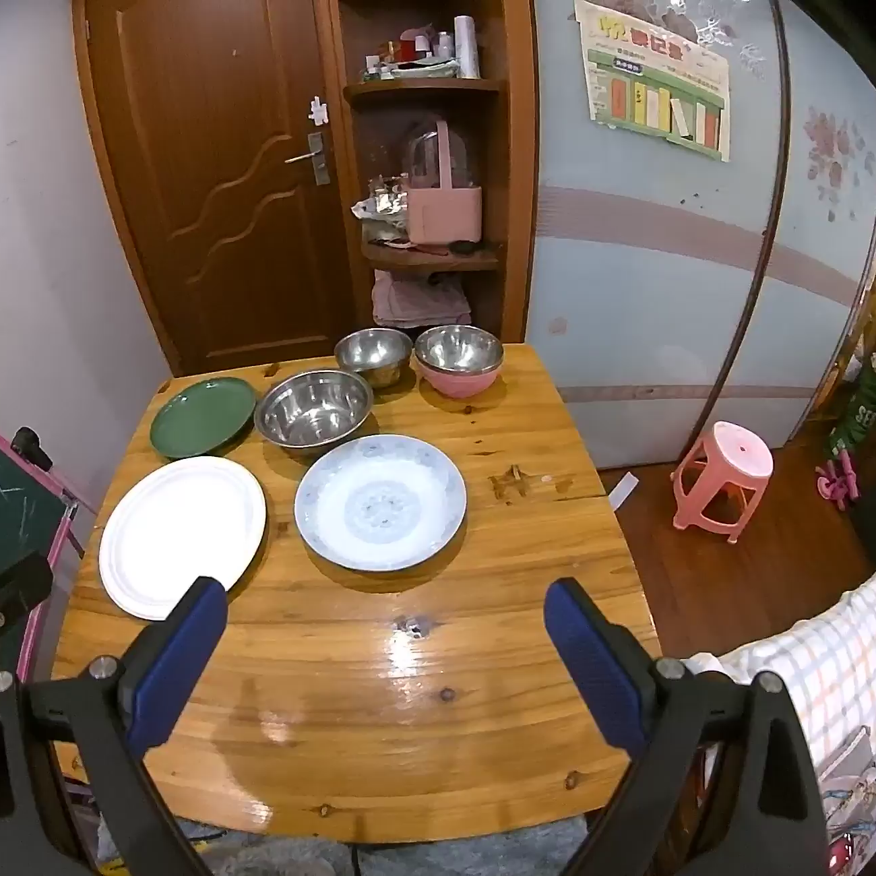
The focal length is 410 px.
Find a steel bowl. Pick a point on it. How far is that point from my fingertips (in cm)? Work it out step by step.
Where the fingertips would meet: at (389, 577), depth ≈ 12.9 cm
Steel bowl: at (315, 409), depth ≈ 55.9 cm
Ahead = object depth − fingertip depth = 55.9 − 12.9 = 43.0 cm
Right of the fingertips ≈ -9.9 cm
Down from the fingertips ≈ -11.1 cm
Straight-line distance = √(ahead² + right² + down²) = √(43.0² + (-9.9)² + (-11.1)²) = 45.5 cm
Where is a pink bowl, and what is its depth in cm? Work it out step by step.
Pixel: (449, 385)
Opposite edges: (423, 376), (492, 383)
Span in the image = √((492 − 423)² + (383 − 376)²) = 69 px
True span ≈ 9.3 cm
Depth = focal length × true span / span in the image = 410 × 9.3 / 69 = 55.3 cm
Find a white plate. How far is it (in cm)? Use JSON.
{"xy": [191, 521], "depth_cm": 45.9}
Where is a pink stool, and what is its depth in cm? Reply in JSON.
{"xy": [738, 463], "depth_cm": 87.9}
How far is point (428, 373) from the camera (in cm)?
53.0
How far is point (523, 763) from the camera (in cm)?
26.3
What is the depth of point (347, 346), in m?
0.592
